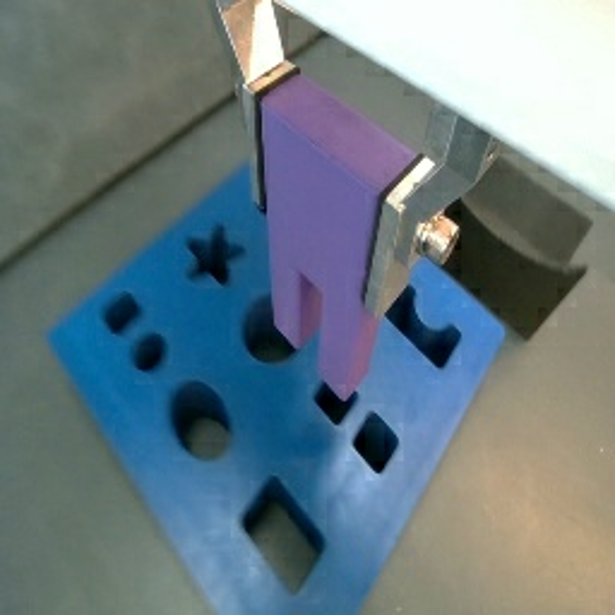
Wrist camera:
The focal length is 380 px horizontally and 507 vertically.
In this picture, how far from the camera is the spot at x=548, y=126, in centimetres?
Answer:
6.5 cm
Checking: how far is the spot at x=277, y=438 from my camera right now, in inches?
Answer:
9.0 in
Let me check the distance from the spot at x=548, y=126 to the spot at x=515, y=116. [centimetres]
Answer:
0.6 cm
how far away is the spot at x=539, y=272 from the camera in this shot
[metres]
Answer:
0.289 m
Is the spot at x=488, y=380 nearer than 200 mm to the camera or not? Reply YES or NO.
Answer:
NO
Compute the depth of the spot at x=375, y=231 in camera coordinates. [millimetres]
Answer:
121 mm
